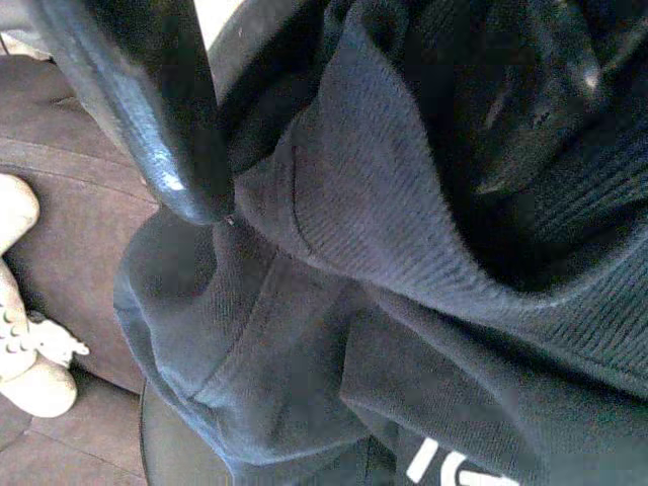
The scene depth at the black cloth seen at (404, 253) is 6.9 cm.
The black cloth seen at (404, 253) and the spot at (297, 292) sit about 5.4 cm from each other.
The segment joining the spot at (164, 126) and the spot at (123, 181) has a length of 58.2 cm.
The distance between the camera and the spot at (287, 420) comes out to 13.4 cm.
